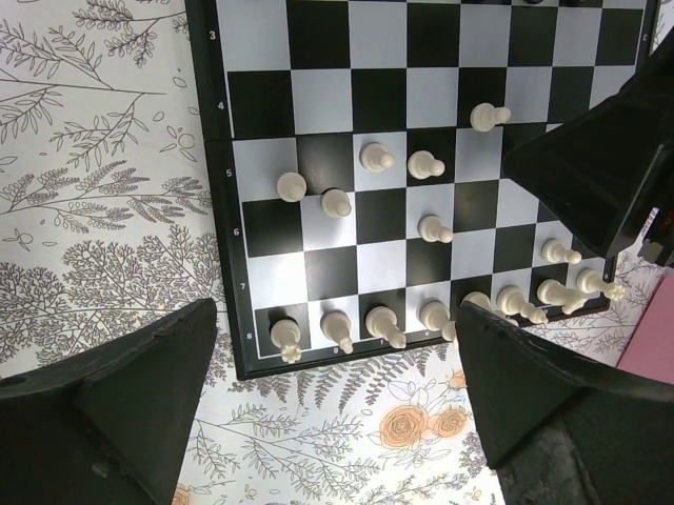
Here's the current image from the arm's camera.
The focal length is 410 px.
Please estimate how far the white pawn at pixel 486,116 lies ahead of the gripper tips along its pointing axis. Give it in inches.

5.1 inches

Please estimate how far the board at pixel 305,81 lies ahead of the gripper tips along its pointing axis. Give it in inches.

4.8 inches

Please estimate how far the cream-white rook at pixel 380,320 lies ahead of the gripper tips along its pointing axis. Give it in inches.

2.0 inches

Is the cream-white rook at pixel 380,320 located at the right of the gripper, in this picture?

yes

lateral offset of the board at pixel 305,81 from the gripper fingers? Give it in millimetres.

16 millimetres to the left

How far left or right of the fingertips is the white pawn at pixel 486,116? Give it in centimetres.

8.5 centimetres to the right

